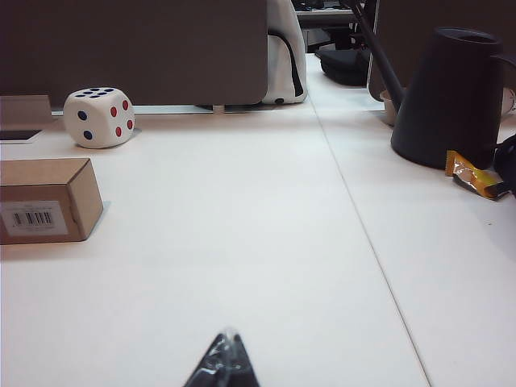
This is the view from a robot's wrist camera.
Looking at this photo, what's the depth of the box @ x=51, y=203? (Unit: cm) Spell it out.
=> Thirty-six centimetres
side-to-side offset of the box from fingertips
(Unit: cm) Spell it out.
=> Twenty centimetres left
